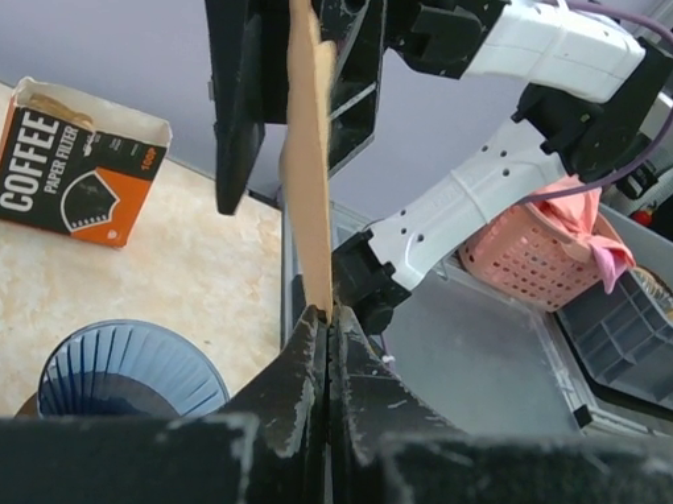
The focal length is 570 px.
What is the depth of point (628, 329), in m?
0.991
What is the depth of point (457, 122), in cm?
84.8
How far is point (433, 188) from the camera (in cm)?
57.5
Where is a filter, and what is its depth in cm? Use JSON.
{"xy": [127, 370], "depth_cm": 31.4}
